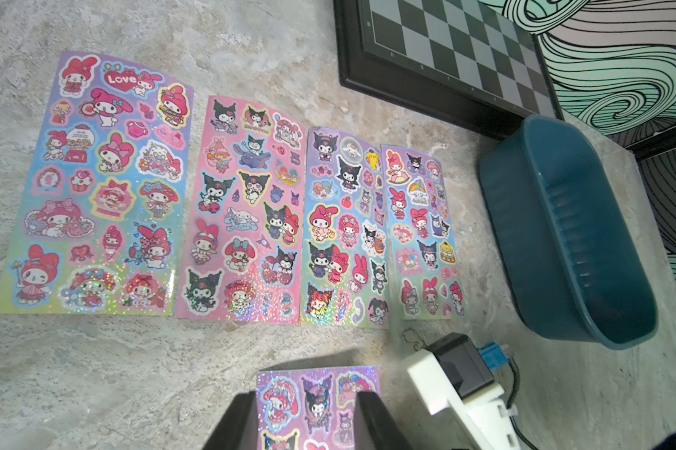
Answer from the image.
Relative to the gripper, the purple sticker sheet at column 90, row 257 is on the left.
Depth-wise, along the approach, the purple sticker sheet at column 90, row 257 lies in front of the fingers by 3.5 in.
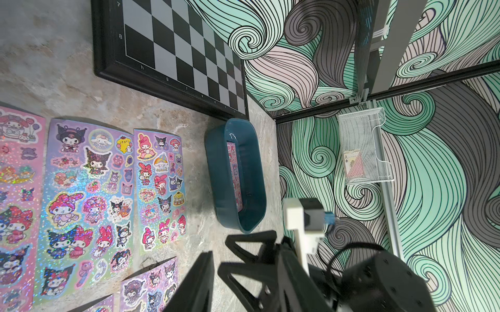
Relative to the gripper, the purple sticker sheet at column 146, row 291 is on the left.
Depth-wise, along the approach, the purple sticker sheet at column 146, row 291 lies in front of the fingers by 3.1 in.
